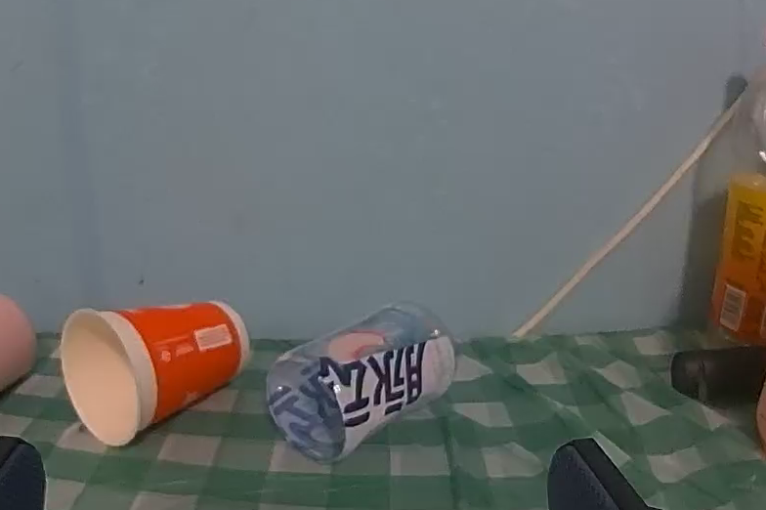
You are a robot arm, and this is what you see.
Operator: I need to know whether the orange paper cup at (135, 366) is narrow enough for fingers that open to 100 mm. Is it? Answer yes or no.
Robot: yes
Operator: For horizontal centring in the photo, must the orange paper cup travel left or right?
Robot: right
